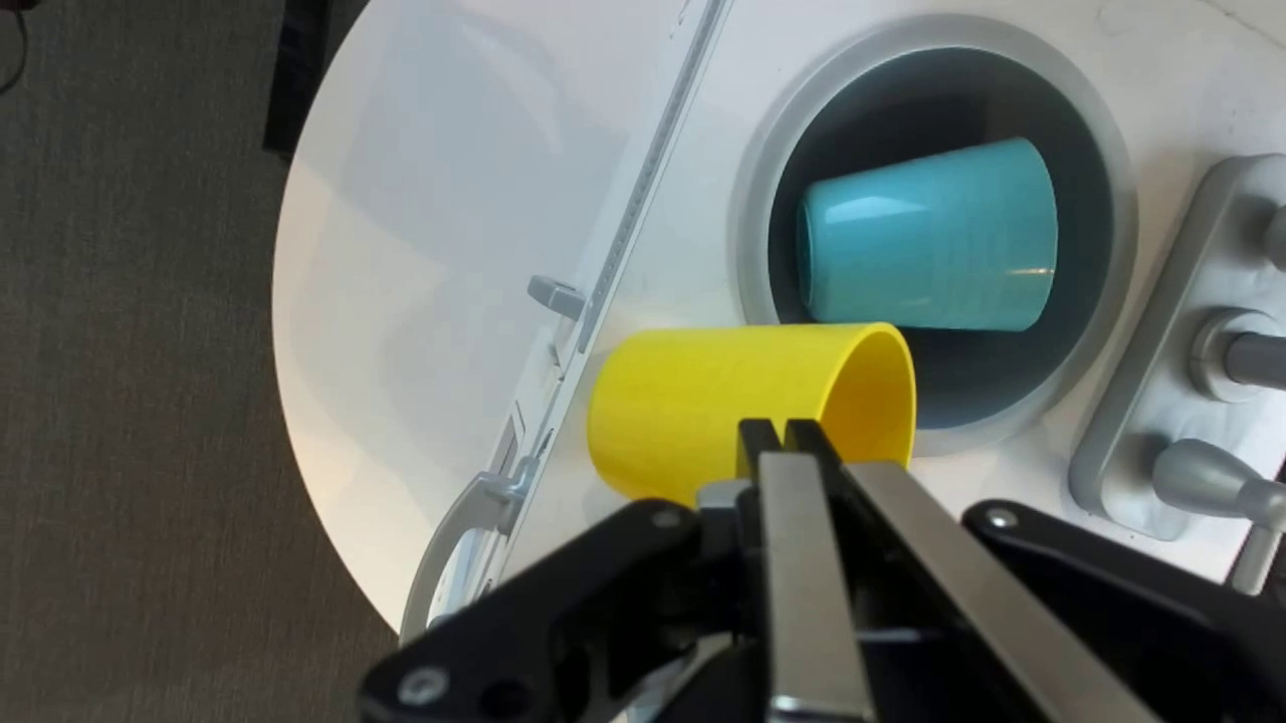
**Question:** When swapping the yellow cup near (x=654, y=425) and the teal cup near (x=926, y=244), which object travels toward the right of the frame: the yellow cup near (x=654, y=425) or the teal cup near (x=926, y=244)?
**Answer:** The yellow cup.

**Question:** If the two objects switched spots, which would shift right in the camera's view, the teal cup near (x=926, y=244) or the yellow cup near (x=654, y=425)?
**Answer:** The yellow cup.

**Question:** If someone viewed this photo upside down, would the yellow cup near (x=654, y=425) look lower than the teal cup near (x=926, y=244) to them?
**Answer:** No.

